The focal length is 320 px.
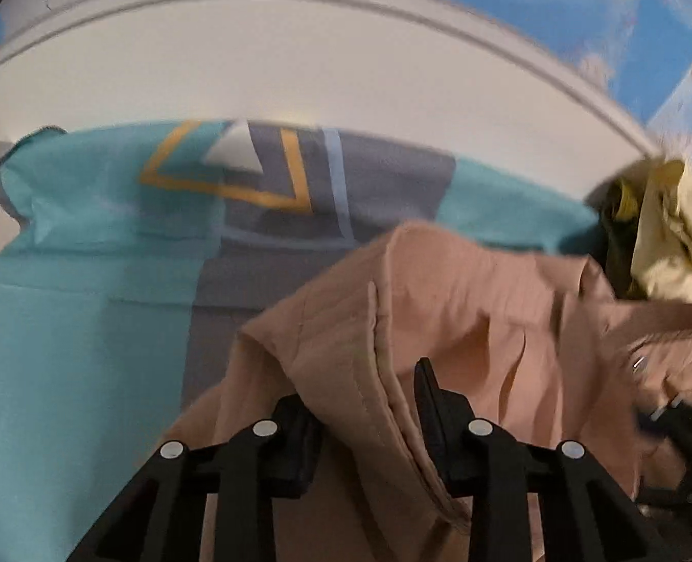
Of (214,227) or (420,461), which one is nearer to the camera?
(420,461)

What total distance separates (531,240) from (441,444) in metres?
0.272

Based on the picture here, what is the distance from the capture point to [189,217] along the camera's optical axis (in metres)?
0.214

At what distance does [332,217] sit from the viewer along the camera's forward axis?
0.241 m

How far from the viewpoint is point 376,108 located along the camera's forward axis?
0.614 ft

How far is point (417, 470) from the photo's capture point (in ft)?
0.225

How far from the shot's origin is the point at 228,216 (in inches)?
8.76

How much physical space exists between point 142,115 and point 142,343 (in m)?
0.159

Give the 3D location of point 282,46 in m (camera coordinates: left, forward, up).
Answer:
(0.040, 0.145, 0.138)

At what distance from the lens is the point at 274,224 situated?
0.749ft

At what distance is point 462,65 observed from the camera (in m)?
0.153

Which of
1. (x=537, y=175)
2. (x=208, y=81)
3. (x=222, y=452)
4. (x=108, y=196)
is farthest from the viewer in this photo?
(x=537, y=175)

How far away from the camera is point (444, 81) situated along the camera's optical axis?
166mm

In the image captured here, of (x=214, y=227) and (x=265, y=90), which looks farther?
(x=214, y=227)

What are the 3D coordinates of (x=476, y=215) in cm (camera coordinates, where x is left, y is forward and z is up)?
(-11.1, 24.9, 5.7)

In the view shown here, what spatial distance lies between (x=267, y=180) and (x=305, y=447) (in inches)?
7.36

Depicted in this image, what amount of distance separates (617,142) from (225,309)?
344 mm
